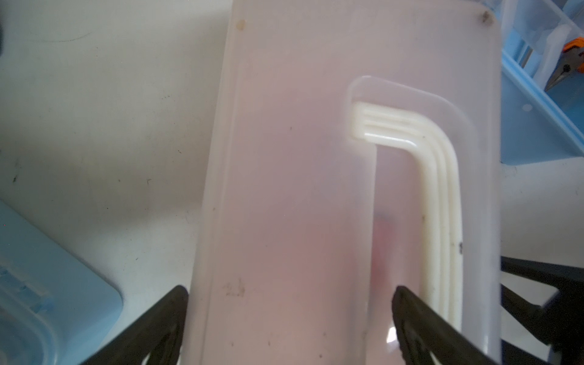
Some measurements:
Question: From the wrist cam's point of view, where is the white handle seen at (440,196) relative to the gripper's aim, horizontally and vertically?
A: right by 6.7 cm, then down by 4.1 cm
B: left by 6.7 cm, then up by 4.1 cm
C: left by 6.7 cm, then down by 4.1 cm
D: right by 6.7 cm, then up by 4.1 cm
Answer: D

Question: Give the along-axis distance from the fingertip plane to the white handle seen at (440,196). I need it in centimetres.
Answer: 1.7 cm

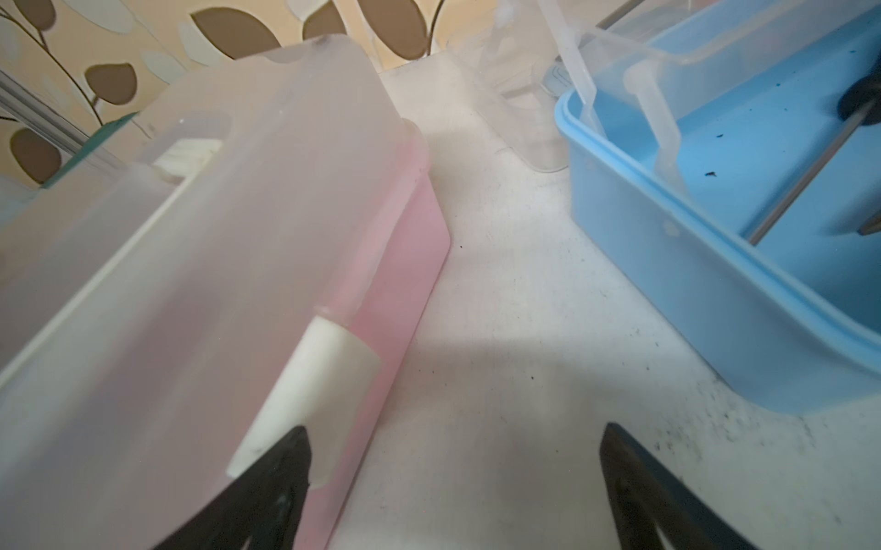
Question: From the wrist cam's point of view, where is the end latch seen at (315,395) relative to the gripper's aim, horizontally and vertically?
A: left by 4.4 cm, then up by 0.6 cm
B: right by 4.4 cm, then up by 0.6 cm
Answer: A

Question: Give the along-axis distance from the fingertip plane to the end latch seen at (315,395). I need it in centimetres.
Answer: 1.3 cm

